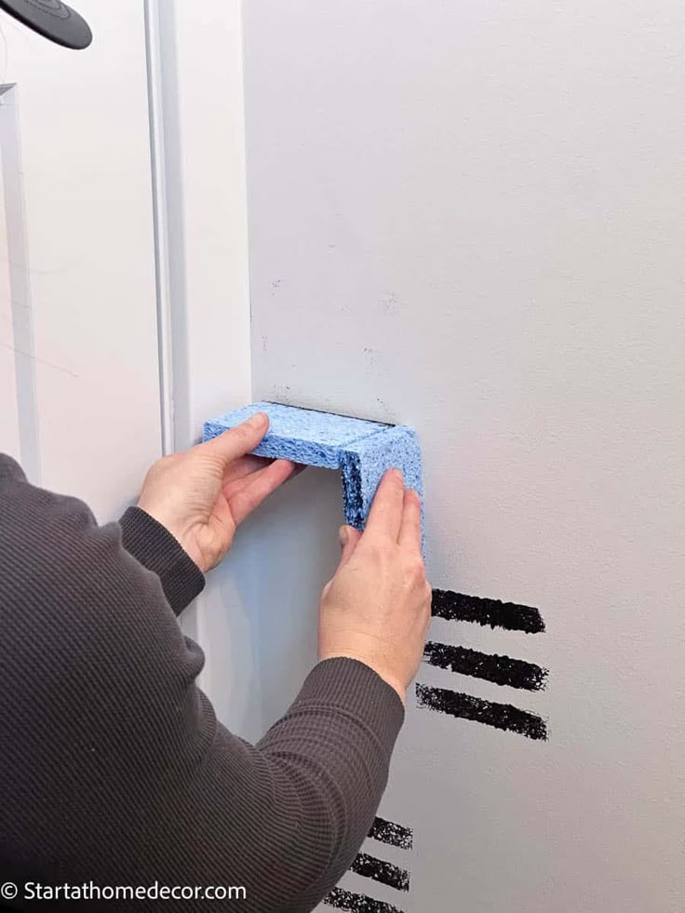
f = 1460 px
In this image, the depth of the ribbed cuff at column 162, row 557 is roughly 105 centimeters.
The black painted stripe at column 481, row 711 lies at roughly 112 centimeters from the camera.
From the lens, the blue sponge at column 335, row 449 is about 104 centimeters away.
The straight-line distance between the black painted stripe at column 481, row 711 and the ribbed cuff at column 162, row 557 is 28 centimeters.
